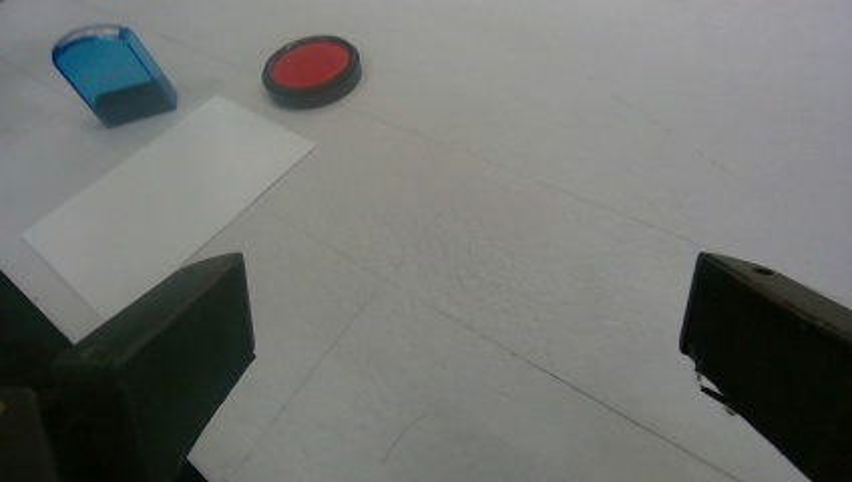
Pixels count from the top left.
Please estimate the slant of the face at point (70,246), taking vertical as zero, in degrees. 90°
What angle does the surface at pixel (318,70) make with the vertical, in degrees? 88°
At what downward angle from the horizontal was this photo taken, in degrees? 55°
